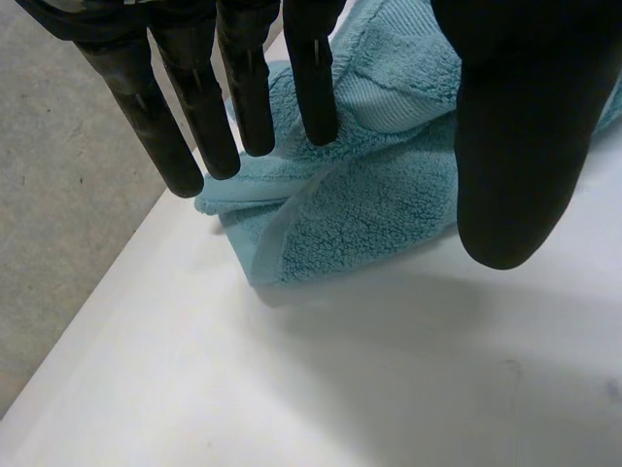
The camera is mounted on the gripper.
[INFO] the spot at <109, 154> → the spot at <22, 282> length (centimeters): 20.8
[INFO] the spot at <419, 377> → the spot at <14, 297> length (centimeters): 54.5
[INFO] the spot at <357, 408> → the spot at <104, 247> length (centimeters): 50.0
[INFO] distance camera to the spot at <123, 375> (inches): 13.0
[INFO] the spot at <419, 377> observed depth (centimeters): 18.0
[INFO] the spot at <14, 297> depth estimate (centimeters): 49.7
